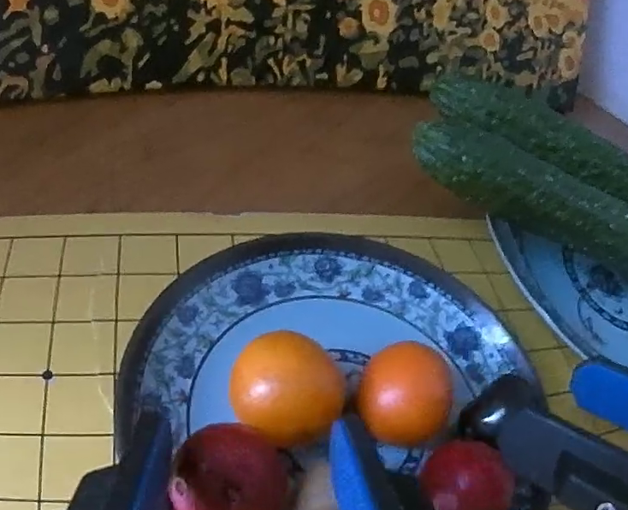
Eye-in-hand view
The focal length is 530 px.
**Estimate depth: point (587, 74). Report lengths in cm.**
About 47.3 cm

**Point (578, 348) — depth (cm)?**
About 19.4 cm

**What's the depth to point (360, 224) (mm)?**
About 244 mm

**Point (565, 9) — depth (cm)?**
About 37.7 cm

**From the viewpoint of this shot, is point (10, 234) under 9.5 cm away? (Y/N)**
N

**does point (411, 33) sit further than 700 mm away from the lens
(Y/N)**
N

